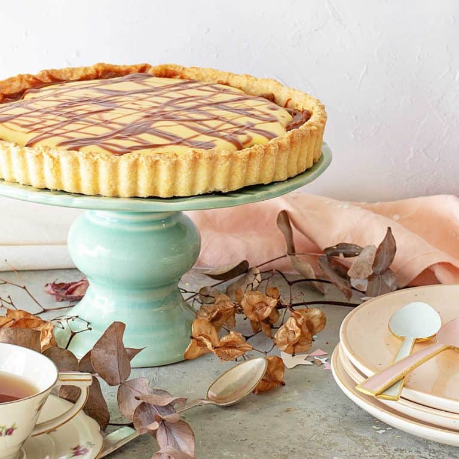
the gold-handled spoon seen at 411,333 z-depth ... 0.830 metres
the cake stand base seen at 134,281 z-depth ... 0.893 metres
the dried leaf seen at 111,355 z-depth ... 0.767 metres
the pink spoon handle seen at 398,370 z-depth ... 0.758 metres
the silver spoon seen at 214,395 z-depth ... 0.822 metres
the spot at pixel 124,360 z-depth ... 0.767 metres
